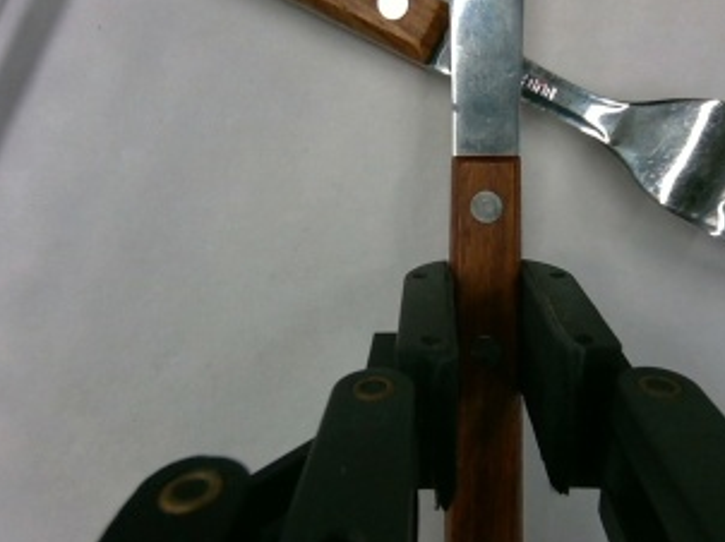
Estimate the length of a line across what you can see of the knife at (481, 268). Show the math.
True size ≈ 1.1 cm
Endpoints: (451, 268), (516, 268)
Size in pixels = 516 − 451 = 65 px
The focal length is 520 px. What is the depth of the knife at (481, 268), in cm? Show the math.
Depth = focal length × true size ÷ size in pixels = 520 × 1.1 ÷ 65 = 8.8 cm
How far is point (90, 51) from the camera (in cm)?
11.5
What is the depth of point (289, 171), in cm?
11.6
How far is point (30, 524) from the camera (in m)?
0.120
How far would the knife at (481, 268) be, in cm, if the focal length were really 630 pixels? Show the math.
Depth = focal length × true size ÷ size in pixels = 630 × 1.1 ÷ 65 = 10.7 cm
